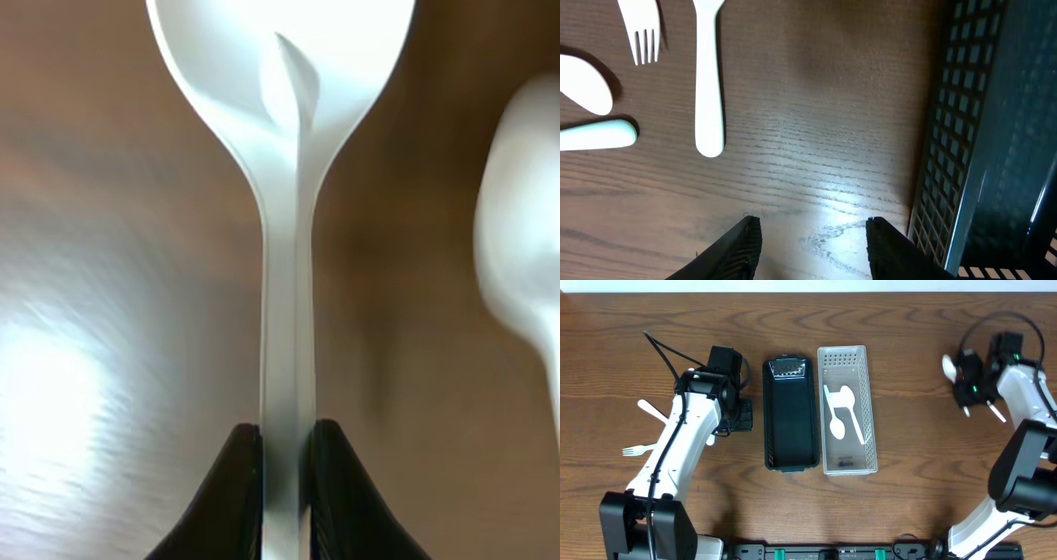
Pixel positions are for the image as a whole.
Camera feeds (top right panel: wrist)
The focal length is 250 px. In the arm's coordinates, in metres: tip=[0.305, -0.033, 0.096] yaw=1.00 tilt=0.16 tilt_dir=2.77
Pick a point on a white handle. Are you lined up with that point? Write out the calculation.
White handle: pixel (708, 78)
Where the gripper would land: (813, 143)
Error right in the picture ≈ -0.077 m
Error up in the picture ≈ 0.049 m
Picture right, in the arm's axes = (cos(yaw), sin(yaw)) = (cos(1.00), sin(1.00)) = (0.540, 0.841)
Picture up, in the arm's axes = (-sin(yaw), cos(yaw)) = (-0.841, 0.540)
Move = error right × picture right + error up × picture up = -0.077 × (0.540, 0.841) + 0.049 × (-0.841, 0.540) = (-0.083, -0.038) m
Goal = tip + move = (0.305, -0.033) + (-0.083, -0.038) = (0.222, -0.071) m
Distance to move = √((-0.083)² + (-0.038)²) = 0.091 m
Lined up (within 0.02 m)? 0.091 ≥ 0.02, so no
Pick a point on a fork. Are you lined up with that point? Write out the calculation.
Fork: pixel (644, 31)
Where the gripper would land: (813, 143)
Error right in the picture ≈ -0.120 m
Error up in the picture ≈ 0.081 m
Picture right, in the arm's axes = (cos(yaw), sin(yaw)) = (cos(1.00), sin(1.00)) = (0.540, 0.841)
Picture up, in the arm's axes = (-sin(yaw), cos(yaw)) = (-0.841, 0.540)
Move = error right × picture right + error up × picture up = -0.120 × (0.540, 0.841) + 0.081 × (-0.841, 0.540) = (-0.133, -0.057) m
Goal = tip + move = (0.305, -0.033) + (-0.133, -0.057) = (0.172, -0.090) m
Distance to move = √((-0.133)² + (-0.057)²) = 0.145 m
Lined up (within 0.02 m)? 0.145 ≥ 0.02, so no
